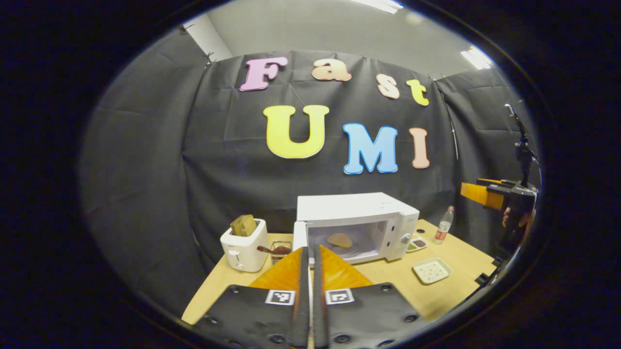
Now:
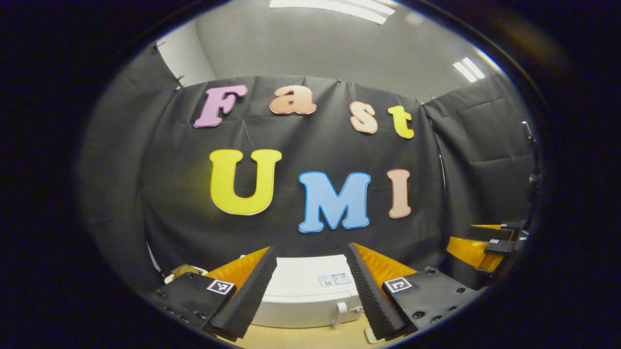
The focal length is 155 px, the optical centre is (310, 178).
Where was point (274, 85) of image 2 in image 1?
[310, 58]
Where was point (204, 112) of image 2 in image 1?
[248, 79]
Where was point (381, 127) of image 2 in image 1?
[402, 94]
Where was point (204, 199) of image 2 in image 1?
[258, 149]
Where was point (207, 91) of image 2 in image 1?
[247, 62]
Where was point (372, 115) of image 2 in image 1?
[394, 85]
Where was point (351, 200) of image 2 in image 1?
[383, 148]
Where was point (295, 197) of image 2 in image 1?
[340, 143]
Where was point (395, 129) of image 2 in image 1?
[413, 97]
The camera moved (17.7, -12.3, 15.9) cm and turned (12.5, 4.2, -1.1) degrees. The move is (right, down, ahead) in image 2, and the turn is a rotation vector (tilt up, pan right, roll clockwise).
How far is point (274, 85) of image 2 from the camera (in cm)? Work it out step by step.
Match in image 1: (310, 58)
Lens distortion: too large to triangulate
Estimated depth ≈ 79.4 cm
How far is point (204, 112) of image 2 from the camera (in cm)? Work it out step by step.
Match in image 1: (248, 79)
Lens distortion: too large to triangulate
Estimated depth ≈ 66.2 cm
